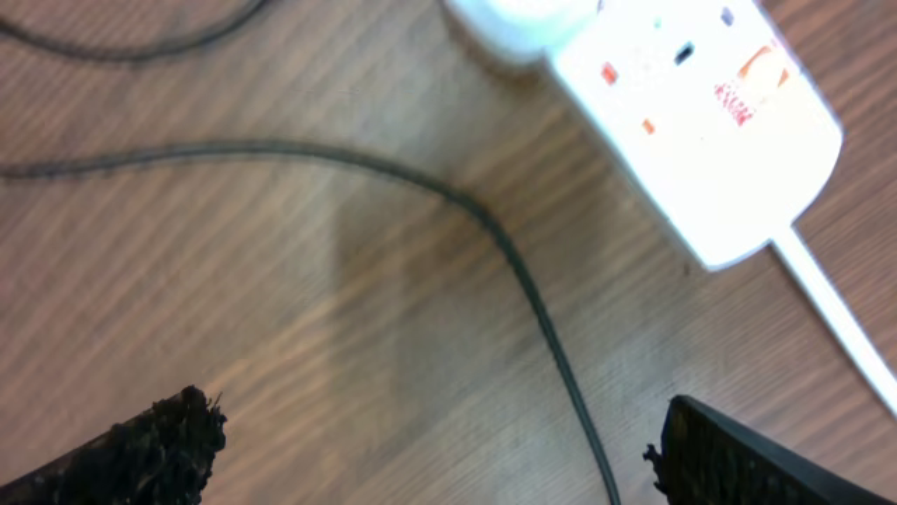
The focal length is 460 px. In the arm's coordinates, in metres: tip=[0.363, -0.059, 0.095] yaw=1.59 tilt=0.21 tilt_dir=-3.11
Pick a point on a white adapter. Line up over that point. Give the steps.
White adapter: pixel (680, 75)
Spot straight below the gripper: (446, 278)
Error right in the image ≈ 0.079 m
Error up in the image ≈ 0.079 m
Image right, in the arm's axes = (cos(yaw), sin(yaw)) = (cos(1.59), sin(1.59)) = (-0.019, 1.000)
Image up, in the arm's axes = (-sin(yaw), cos(yaw)) = (-1.000, -0.019)
Move = error right × image right + error up × image up = 0.079 × (-0.019, 1.000) + 0.079 × (-1.000, -0.019) = (-0.081, 0.077) m
Goal = tip + move = (0.363, -0.059) + (-0.081, 0.077) = (0.282, 0.018) m
Length of the move = √((-0.081)² + 0.077²) = 0.112 m
Lined up already (within 0.02 m)? 0.112 ≥ 0.02, so no
